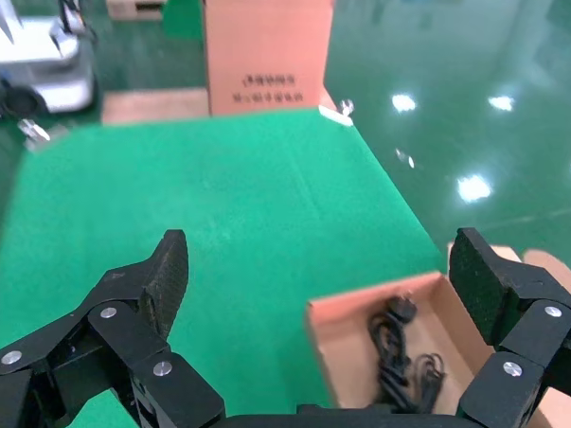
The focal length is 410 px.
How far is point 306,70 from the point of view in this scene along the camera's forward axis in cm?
143.3

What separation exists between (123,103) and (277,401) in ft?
6.29

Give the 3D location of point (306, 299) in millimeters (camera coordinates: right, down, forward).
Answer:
(27, 110, 525)

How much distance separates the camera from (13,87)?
1.88m

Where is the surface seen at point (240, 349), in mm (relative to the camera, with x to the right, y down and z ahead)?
(-51, 155, 467)

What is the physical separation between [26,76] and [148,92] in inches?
20.73

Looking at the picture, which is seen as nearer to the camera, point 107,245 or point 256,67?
point 107,245

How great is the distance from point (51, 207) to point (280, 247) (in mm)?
343

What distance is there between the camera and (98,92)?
6.923 feet

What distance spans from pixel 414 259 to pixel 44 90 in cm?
199.2

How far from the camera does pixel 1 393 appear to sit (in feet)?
0.26

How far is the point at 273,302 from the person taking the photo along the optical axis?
518mm

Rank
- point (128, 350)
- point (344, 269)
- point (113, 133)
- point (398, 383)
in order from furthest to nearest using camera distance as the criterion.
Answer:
point (113, 133)
point (344, 269)
point (398, 383)
point (128, 350)

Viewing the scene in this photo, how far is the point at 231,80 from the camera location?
140.7 centimetres

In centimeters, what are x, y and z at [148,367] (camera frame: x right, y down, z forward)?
(-2.8, 3.1, 8.3)

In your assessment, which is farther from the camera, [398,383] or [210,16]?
[210,16]

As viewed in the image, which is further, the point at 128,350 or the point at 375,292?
the point at 375,292

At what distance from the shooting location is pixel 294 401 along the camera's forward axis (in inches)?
16.94

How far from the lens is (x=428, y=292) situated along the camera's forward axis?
51.6 centimetres

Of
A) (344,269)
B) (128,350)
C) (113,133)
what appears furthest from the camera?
(113,133)

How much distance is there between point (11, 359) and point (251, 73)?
140.8 cm

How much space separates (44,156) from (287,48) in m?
0.90

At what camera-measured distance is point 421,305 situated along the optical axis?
52.5cm
